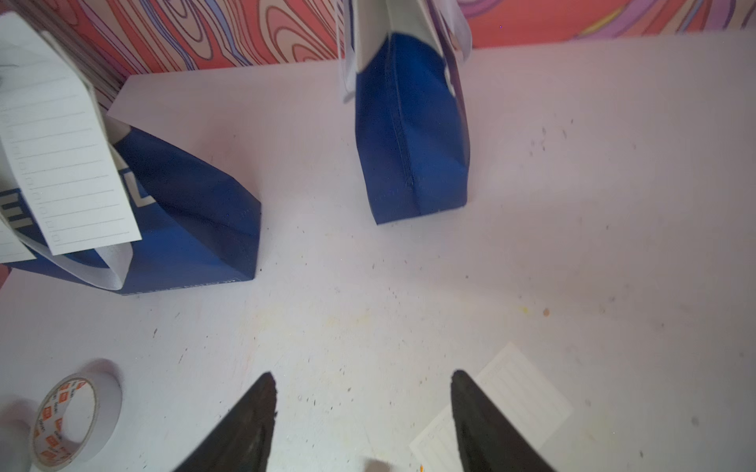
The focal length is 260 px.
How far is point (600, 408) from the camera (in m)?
0.241
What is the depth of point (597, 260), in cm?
28.7
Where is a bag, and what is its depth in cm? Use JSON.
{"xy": [410, 120], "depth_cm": 22.1}
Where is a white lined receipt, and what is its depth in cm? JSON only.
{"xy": [536, 408], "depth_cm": 25.0}
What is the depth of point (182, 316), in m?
0.355
